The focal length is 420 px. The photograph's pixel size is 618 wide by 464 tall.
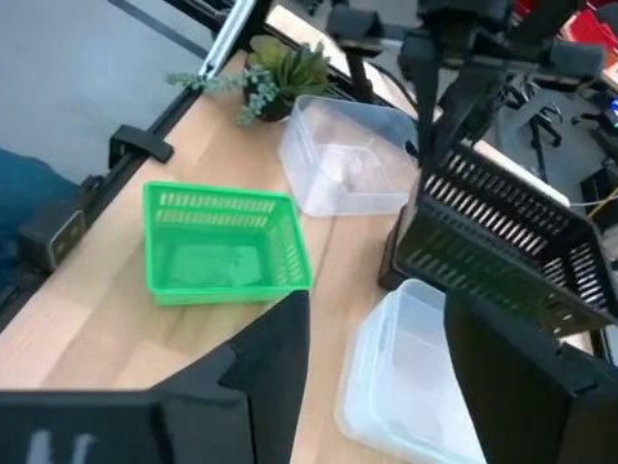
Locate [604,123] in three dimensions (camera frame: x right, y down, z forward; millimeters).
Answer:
(2921, -1076, 3909)

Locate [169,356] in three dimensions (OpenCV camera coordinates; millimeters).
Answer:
(-122, 109, 372)

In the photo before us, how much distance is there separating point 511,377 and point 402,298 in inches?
14.23

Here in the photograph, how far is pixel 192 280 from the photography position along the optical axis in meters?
0.419

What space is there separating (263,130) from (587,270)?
1.500 ft

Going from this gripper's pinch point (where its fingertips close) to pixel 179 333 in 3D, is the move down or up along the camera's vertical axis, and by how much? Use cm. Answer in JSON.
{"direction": "down", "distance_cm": 7.3}

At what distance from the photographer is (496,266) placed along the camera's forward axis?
1.333ft

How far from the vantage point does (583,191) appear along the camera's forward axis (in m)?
3.095

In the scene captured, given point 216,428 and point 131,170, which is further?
point 131,170

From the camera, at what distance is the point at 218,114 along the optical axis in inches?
22.02

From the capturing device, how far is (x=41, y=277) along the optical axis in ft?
1.188

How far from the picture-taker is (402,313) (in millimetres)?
450

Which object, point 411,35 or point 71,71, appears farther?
point 71,71

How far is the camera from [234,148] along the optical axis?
1.769 ft

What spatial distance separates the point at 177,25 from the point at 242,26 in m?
1.442

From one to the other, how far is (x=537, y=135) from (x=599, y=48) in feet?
11.323

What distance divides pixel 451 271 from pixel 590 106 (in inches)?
194.29

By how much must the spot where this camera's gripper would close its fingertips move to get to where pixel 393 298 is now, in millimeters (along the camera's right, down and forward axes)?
(63, 43, 282)

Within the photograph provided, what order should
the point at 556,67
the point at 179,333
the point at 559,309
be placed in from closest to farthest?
the point at 556,67, the point at 179,333, the point at 559,309

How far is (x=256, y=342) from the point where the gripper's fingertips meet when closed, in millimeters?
43

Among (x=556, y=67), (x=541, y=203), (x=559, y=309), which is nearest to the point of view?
(x=556, y=67)

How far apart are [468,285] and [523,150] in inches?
117.53

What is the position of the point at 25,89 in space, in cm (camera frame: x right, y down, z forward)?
(-88.8, -44.6, 135.9)

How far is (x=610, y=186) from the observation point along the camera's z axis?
118.42 inches

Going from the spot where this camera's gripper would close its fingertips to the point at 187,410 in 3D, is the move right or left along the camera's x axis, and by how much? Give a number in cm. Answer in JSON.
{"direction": "left", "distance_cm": 2.9}

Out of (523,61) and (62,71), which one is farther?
(62,71)

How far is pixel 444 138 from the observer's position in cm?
28.6
